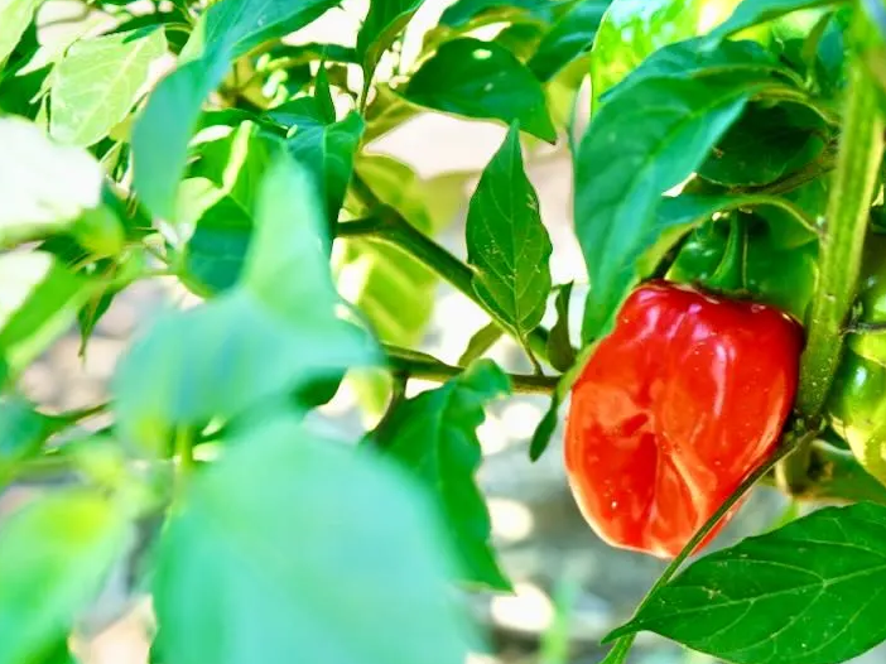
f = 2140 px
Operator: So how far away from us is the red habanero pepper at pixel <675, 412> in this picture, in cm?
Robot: approximately 42 cm
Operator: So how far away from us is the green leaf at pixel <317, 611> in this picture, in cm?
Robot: approximately 24 cm
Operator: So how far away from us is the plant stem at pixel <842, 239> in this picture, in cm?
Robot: approximately 35 cm
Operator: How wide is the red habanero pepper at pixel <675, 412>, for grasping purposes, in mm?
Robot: approximately 39 mm
